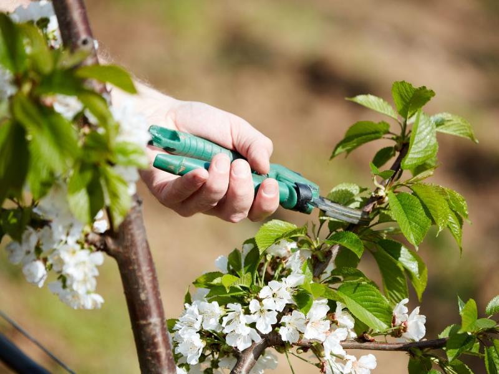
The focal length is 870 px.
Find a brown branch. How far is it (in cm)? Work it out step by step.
Pixel: (365, 209)
Edges: (315, 276), (407, 144)
Size in pixels = √((407 - 315)² + (276 - 144)²) = 161 px
Actual size ≈ 13.3 cm
Depth = focal length · actual size / size in pixels = 870 · 13.3 / 161 = 71.9 cm
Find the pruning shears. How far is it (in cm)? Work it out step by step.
Pixel: (285, 177)
Edges: (149, 130), (370, 220)
Size in pixels = √((370 - 149)² + (220 - 130)²) = 239 px
Actual size ≈ 21.0 cm
Depth = focal length · actual size / size in pixels = 870 · 21.0 / 239 = 76.4 cm
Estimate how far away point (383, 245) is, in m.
0.711
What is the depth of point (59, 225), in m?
0.525
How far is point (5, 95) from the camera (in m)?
0.498
